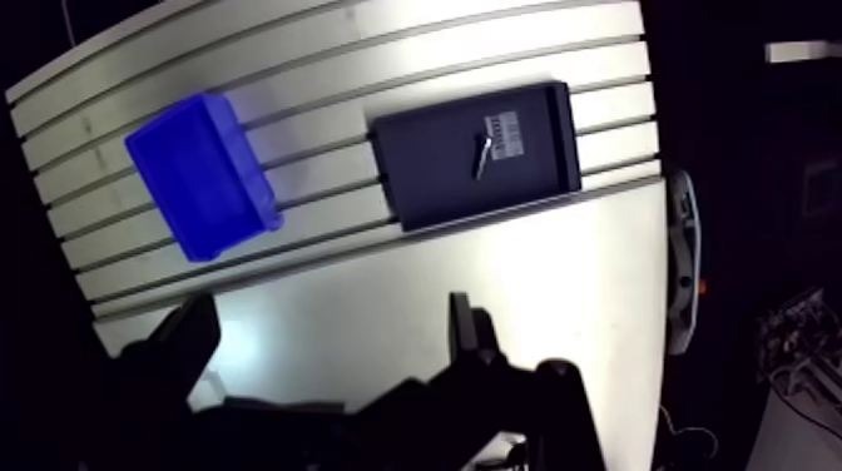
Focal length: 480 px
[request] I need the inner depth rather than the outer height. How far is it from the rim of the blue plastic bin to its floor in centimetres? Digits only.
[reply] 7.1
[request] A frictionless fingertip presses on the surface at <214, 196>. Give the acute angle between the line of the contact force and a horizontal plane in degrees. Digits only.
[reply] 87
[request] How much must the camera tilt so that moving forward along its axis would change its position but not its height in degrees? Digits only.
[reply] 70
